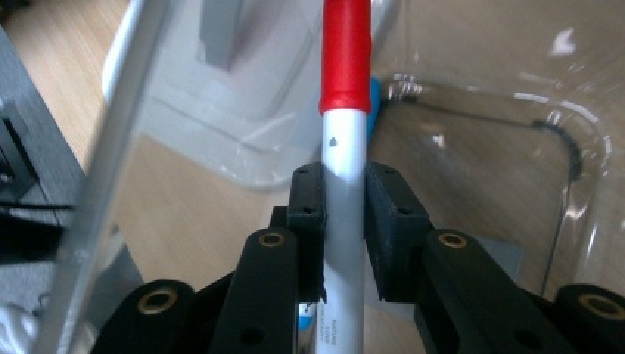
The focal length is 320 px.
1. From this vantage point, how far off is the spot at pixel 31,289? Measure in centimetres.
about 108.4 centimetres
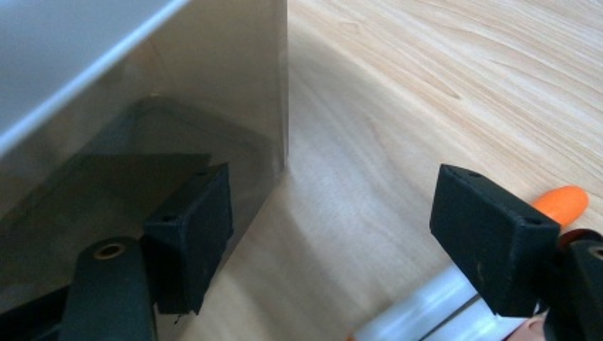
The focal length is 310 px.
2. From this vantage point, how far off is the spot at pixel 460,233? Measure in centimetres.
about 8.7 centimetres
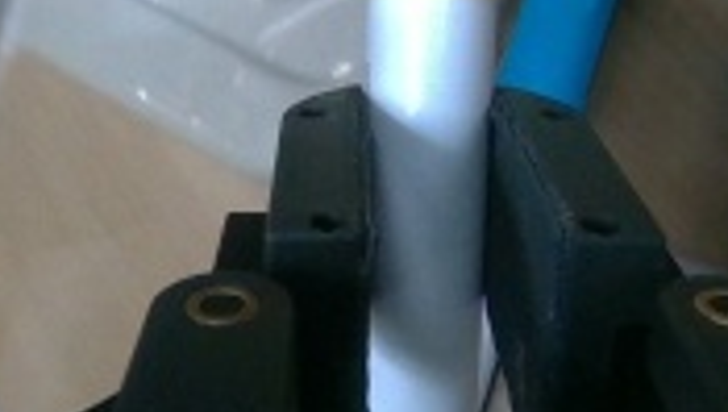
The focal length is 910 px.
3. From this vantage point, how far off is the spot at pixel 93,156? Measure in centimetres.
about 22.1 centimetres
